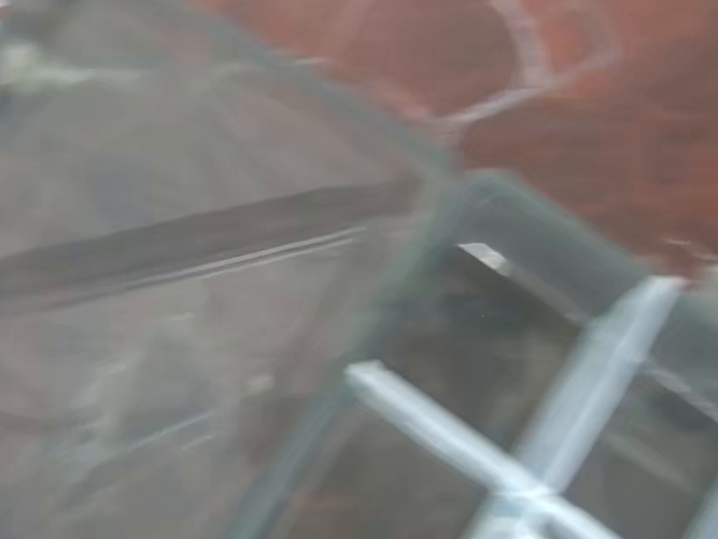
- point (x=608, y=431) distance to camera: 0.224m.
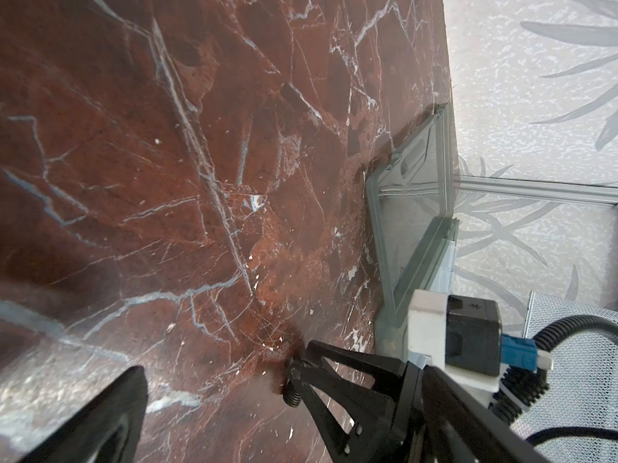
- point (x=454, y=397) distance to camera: 0.082m.
